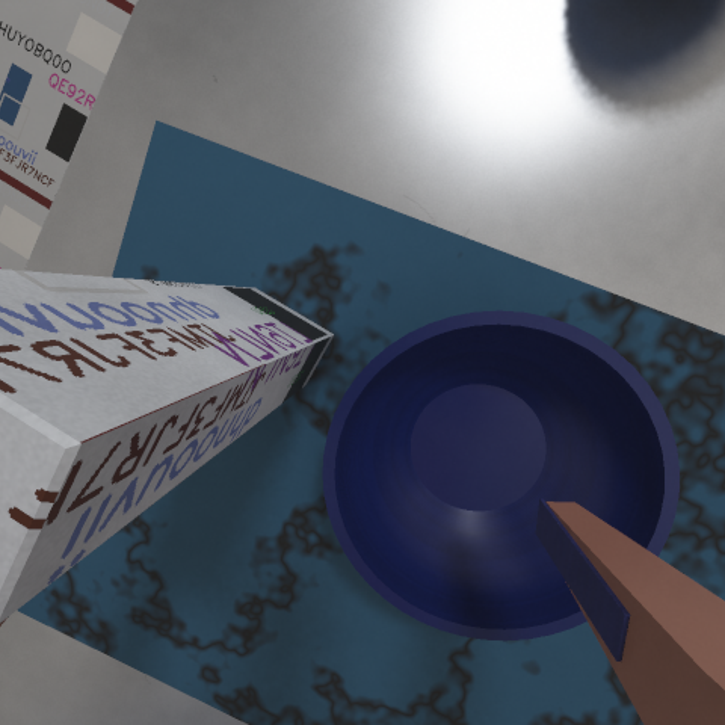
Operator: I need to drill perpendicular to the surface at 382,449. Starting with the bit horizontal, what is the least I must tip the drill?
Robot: 48 degrees
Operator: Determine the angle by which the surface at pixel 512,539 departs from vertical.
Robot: 49 degrees
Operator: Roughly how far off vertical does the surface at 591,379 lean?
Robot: 31 degrees
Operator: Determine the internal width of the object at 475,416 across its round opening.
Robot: 10.2 centimetres
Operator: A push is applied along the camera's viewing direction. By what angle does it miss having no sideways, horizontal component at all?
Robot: 10 degrees
